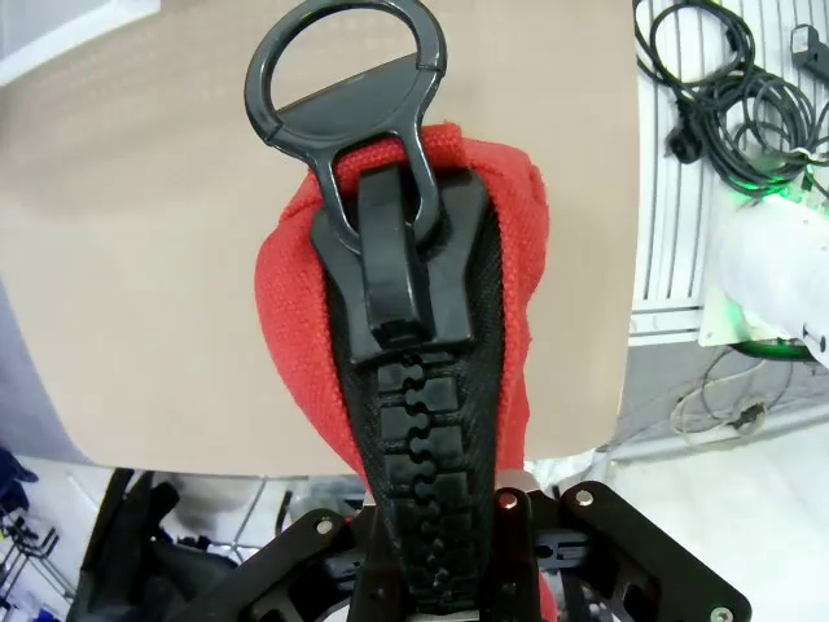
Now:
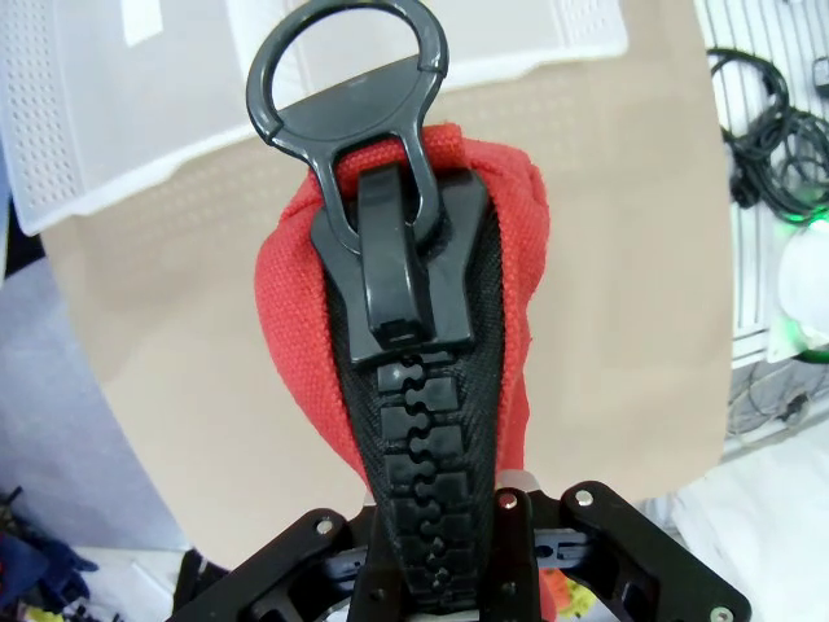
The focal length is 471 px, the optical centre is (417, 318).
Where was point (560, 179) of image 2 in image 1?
hidden
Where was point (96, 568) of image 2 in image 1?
[36, 479]
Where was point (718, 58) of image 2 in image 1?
[674, 1]
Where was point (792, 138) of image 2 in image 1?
[752, 100]
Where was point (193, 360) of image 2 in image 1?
[66, 238]
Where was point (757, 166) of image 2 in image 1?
[705, 120]
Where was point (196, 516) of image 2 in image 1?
[67, 402]
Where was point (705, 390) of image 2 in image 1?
[594, 348]
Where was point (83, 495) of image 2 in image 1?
[29, 403]
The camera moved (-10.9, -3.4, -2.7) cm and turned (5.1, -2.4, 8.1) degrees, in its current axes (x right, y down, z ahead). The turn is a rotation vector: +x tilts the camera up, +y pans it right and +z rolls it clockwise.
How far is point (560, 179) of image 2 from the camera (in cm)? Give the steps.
In image 1: hidden, so can't triangulate
Depth by eye ≈ 32.4 cm
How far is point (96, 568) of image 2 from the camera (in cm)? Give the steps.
In image 1: (36, 479)
Lens distortion: too large to triangulate
Depth by eye ≈ 185.2 cm
